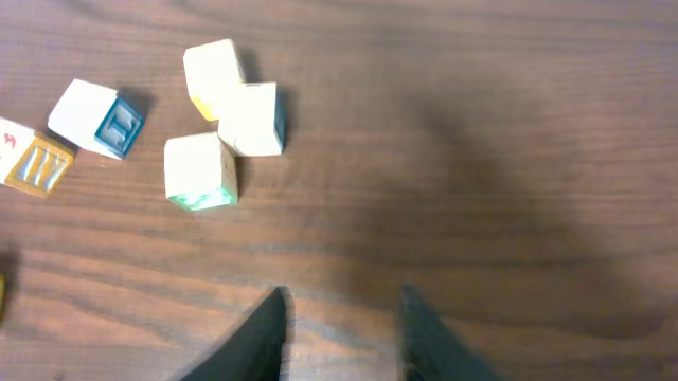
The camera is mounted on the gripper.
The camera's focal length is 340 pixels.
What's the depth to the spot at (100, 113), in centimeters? 19
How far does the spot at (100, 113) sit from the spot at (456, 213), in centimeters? 21
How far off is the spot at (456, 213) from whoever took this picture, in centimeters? 20
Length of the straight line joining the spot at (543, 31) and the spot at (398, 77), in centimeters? 11
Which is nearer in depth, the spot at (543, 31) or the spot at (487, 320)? spot at (487, 320)
